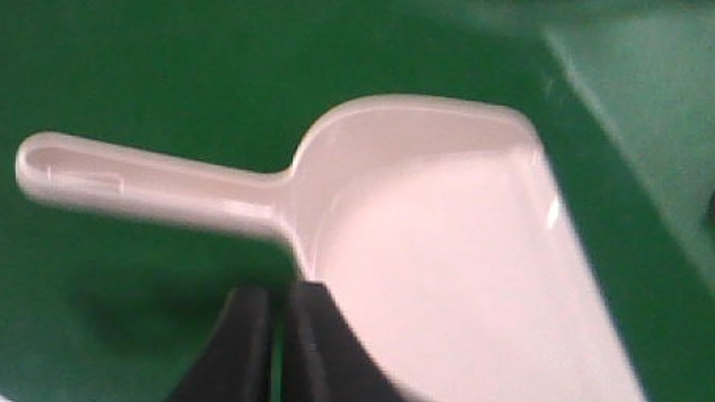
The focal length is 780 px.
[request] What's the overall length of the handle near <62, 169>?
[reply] About 0.115 meters
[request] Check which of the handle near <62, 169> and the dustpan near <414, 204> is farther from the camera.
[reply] The dustpan
